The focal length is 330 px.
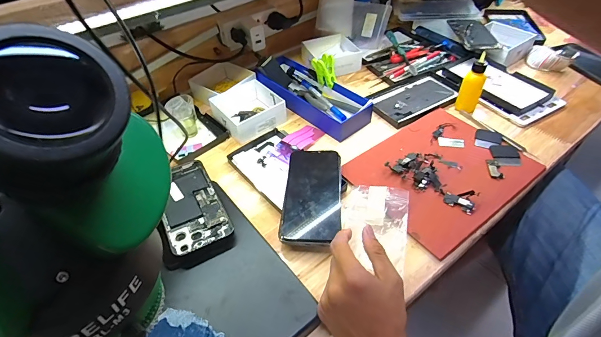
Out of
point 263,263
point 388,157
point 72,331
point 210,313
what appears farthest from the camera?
point 388,157

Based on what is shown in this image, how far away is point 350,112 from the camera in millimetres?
614

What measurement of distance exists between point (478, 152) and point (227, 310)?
0.43 m

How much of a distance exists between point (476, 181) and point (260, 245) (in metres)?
0.32

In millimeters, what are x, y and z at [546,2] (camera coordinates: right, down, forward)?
(179, -121, 239)

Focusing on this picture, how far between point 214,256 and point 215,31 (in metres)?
0.46

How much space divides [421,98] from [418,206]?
0.26 m

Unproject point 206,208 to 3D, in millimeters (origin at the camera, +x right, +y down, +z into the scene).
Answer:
(-125, 53, 435)

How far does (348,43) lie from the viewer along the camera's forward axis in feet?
2.39

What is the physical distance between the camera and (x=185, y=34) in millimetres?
628

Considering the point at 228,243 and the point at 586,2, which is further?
the point at 228,243

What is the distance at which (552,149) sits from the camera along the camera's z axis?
20.09 inches

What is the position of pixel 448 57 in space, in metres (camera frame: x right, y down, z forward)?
(0.316, -0.239, 0.706)

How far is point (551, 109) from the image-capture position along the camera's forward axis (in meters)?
0.57

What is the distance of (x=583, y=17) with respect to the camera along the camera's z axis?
22.7 centimetres

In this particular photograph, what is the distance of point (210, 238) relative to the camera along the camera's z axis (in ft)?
1.33

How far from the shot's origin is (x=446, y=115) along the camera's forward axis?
57.9 cm

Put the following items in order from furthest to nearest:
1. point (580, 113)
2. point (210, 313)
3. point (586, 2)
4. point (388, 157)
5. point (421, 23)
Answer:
1. point (421, 23)
2. point (580, 113)
3. point (388, 157)
4. point (210, 313)
5. point (586, 2)

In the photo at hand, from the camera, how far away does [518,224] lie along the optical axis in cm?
56.8

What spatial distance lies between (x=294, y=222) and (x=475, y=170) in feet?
0.92

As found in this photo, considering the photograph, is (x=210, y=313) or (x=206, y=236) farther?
(x=206, y=236)

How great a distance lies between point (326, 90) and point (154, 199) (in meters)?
0.53

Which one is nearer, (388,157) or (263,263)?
(263,263)
